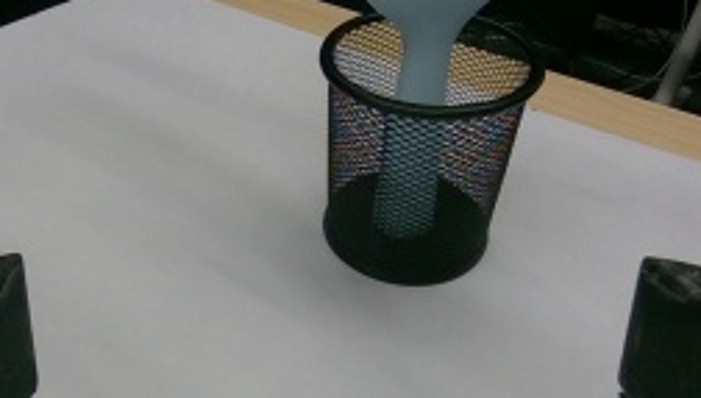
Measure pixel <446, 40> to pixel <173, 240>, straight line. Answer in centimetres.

~16.1 cm

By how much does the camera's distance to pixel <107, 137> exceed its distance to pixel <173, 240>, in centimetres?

~6.8 cm

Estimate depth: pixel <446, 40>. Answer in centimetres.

~24.4 cm

